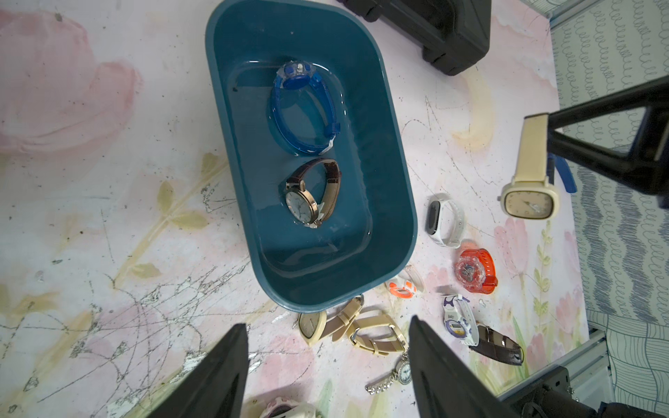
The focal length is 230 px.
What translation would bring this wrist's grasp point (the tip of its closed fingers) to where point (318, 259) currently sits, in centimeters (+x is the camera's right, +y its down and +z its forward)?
(-1.2, 0.6, 16.0)

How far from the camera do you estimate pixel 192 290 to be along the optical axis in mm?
206

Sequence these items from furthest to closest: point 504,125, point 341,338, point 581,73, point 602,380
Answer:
point 581,73, point 602,380, point 504,125, point 341,338

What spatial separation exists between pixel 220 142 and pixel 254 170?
4.0 cm

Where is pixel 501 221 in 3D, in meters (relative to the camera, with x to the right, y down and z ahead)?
(0.304, 0.029, 0.413)

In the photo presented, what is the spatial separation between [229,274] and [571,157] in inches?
11.62

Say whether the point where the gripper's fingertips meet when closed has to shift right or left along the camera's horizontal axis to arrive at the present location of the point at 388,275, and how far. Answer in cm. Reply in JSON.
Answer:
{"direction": "right", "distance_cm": 5.4}

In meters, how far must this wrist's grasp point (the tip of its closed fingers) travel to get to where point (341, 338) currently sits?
0.192

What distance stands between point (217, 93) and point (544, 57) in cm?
72.7

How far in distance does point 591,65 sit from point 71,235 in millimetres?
961

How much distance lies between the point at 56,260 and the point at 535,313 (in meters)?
0.652

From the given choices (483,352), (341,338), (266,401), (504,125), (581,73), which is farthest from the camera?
(581,73)

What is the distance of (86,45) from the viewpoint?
0.190 m

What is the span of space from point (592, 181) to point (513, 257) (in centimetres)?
36.0

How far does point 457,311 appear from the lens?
31.5 cm

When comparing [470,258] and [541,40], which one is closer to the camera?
[470,258]

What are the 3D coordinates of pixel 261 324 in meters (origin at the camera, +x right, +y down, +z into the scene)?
(-0.067, 0.110, 0.228)

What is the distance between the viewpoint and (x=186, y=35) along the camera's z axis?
222 millimetres

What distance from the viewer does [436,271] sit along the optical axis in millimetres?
335

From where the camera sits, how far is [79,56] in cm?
18.7

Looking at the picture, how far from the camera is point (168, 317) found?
19.7cm

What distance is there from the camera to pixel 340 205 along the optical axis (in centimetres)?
27.4

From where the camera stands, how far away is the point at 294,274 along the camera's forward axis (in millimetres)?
239

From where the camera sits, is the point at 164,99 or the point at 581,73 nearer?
the point at 164,99

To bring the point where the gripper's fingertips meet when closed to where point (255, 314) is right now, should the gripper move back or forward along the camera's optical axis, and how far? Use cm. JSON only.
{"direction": "forward", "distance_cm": 13.1}

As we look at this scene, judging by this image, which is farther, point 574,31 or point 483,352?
point 574,31

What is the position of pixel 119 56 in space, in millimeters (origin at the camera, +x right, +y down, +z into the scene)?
(-178, -117, 198)
